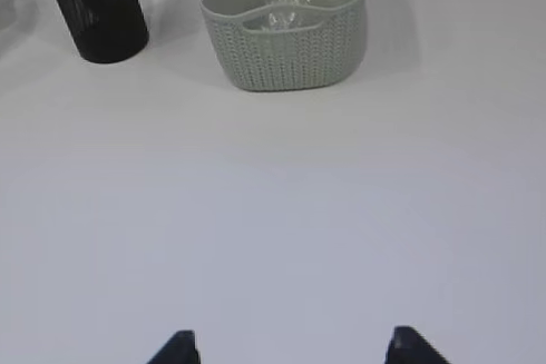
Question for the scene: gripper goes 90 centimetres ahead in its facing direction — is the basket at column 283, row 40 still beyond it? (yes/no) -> no
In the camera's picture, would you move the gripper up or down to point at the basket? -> In the picture, up.
